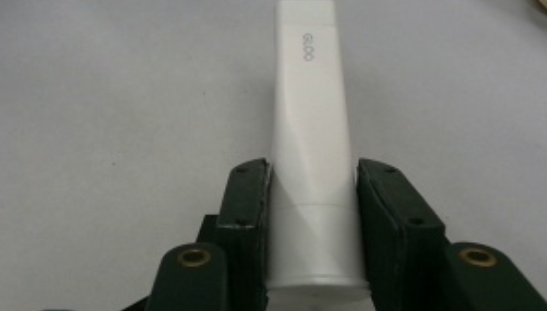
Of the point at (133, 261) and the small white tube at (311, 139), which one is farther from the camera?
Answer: The point at (133, 261).
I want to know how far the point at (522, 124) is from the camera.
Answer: 6.0 in.
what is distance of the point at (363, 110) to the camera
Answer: 6.0 in.
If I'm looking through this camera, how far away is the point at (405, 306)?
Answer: 2.7 in.
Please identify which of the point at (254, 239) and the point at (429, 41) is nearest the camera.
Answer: The point at (254, 239).
